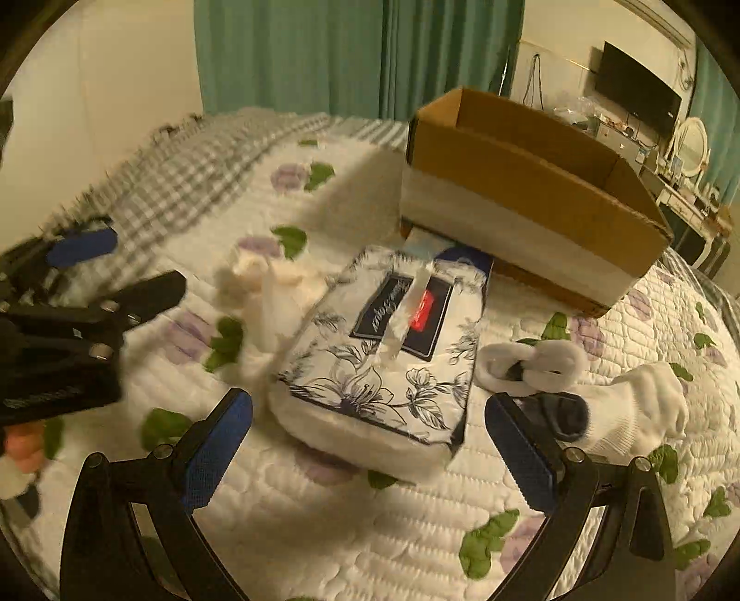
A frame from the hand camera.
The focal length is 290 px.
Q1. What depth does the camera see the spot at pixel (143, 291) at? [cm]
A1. Somewhere near 9.2 centimeters.

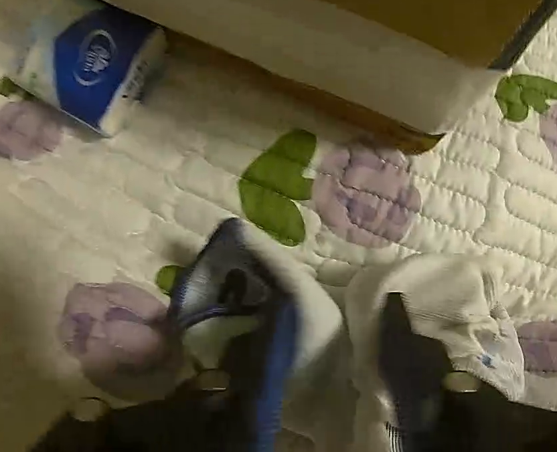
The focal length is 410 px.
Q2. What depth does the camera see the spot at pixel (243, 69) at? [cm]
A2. Somewhere near 15.9 centimeters.

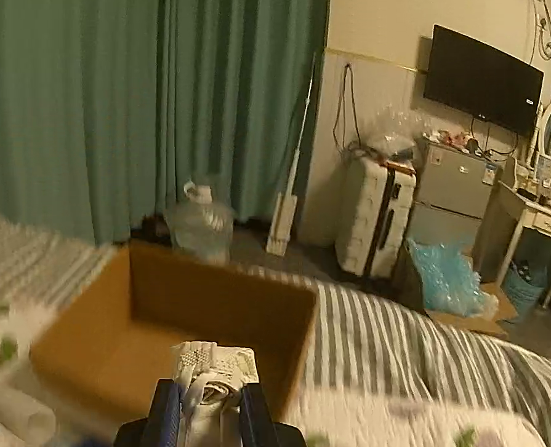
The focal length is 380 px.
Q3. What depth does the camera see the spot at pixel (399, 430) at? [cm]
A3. Somewhere near 35.2 centimeters.

